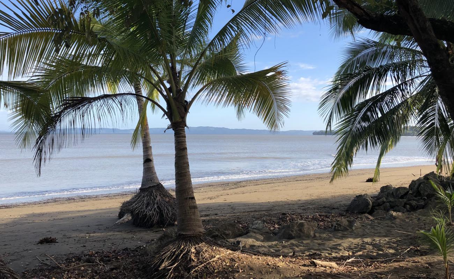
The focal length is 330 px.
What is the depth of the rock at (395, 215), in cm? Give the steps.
Edges: (386, 213), (401, 217)
Physical size: about 31.9 cm
Size in pixels = sqrt((401 - 386)^2 + (217 - 213)^2) = 16 px
Distance = focal length * physical size / size in pixels = 330 * 31.9 / 16 = 657.9 cm
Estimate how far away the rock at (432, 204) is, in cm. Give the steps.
Edges: (425, 204), (438, 204)
Physical size: about 30.9 cm
Size in pixels = 438 - 425 = 13 px
Distance = focal length * physical size / size in pixels = 330 * 30.9 / 13 = 784.4 cm
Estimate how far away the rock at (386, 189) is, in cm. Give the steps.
Edges: (379, 191), (395, 187)
Physical size: about 44.2 cm
Size in pixels = sqrt((395 - 379)^2 + (191 - 187)^2) = 16 px
Distance = focal length * physical size / size in pixels = 330 * 44.2 / 16 = 911.6 cm
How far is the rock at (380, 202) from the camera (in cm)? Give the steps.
Edges: (372, 203), (386, 200)
Physical size: about 35.5 cm
Size in pixels = sqrt((386 - 372)^2 + (203 - 200)^2) = 14 px
Distance = focal length * physical size / size in pixels = 330 * 35.5 / 14 = 836.8 cm
